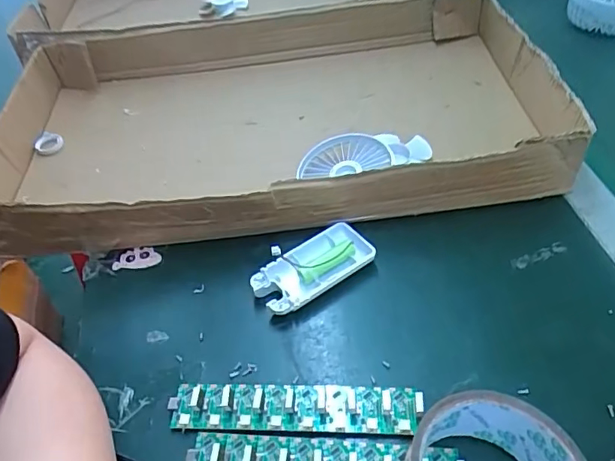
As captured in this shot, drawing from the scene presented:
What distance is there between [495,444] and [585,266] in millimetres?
168

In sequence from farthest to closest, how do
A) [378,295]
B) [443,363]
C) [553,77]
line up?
[553,77], [378,295], [443,363]

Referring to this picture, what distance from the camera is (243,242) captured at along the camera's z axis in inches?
17.23

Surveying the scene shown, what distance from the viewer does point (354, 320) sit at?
1.239 ft

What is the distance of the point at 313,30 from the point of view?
61.3 cm

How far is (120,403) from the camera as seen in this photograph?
34.1 centimetres

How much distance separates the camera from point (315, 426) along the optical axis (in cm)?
31.8

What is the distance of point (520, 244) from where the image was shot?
411mm

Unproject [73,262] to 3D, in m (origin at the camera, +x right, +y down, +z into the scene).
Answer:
(-0.197, 0.027, 0.433)

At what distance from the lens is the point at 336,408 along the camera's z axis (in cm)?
32.5

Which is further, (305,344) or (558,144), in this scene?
(558,144)

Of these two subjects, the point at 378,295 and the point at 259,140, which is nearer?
the point at 378,295

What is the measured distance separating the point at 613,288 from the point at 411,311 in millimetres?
147

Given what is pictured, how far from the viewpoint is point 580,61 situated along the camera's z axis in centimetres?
67.7

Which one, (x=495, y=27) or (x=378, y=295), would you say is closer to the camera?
(x=378, y=295)

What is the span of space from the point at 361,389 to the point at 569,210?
0.241m

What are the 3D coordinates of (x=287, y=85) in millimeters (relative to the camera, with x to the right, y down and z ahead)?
(-22, -164, 591)

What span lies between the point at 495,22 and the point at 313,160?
0.925ft

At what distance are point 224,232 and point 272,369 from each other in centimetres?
13.0

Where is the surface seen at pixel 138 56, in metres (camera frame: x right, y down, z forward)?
(-0.186, -0.191, 0.574)

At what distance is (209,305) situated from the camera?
1.302 ft

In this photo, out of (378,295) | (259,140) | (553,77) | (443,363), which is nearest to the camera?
(443,363)

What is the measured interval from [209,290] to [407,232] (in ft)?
0.555
